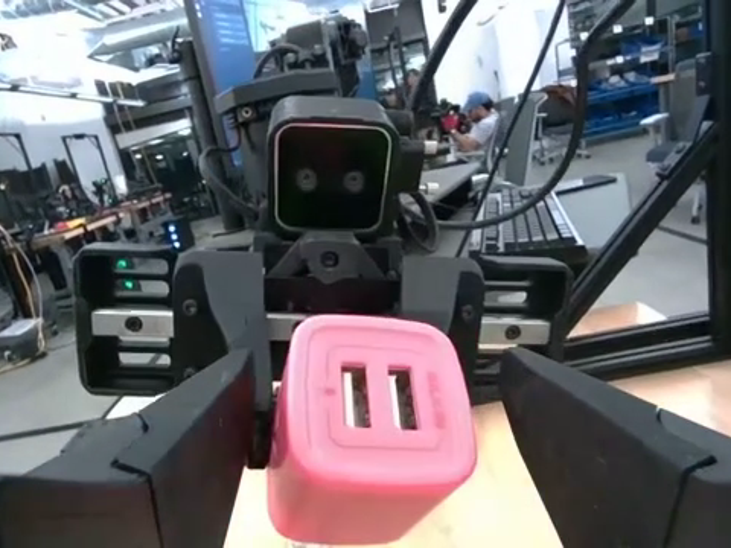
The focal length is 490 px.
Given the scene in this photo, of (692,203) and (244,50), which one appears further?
(692,203)

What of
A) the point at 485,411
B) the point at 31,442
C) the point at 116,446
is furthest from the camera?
the point at 31,442

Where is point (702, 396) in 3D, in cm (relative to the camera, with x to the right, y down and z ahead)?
(30.5, 11.2, 46.6)

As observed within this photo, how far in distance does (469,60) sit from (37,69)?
14.111ft

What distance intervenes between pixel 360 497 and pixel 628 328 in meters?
0.577

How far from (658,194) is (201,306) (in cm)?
45.3

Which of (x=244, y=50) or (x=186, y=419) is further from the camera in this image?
(x=244, y=50)

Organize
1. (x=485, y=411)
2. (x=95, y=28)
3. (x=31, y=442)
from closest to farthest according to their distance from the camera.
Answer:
(x=485, y=411), (x=31, y=442), (x=95, y=28)

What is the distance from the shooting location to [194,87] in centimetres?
89.3

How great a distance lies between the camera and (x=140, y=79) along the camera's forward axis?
17.011 ft

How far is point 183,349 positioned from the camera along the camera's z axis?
165mm

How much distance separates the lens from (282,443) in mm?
83

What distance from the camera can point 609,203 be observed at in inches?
37.60

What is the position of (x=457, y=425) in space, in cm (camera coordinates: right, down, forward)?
(1.5, 2.6, 8.4)

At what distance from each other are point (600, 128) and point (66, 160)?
18.692ft

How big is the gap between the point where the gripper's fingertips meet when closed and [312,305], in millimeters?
78

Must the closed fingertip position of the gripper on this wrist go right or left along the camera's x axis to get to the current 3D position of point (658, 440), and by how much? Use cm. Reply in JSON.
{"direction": "right", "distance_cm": 3.6}

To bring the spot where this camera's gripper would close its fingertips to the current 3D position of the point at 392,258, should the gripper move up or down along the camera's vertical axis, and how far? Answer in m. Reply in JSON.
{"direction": "up", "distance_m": 0.026}

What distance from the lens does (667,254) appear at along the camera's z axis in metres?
3.094

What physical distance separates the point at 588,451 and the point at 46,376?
3909 millimetres

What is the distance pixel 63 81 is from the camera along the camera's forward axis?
4.854 metres

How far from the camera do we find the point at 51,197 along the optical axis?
4612 millimetres

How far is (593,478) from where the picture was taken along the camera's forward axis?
0.252 feet

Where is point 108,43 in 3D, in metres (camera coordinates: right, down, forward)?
(-2.698, -2.427, 4.977)

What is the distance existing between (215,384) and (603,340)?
0.552m

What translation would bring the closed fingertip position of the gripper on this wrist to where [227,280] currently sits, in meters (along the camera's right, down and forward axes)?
(-0.046, -0.018, 0.046)

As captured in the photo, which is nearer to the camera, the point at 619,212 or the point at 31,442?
the point at 619,212
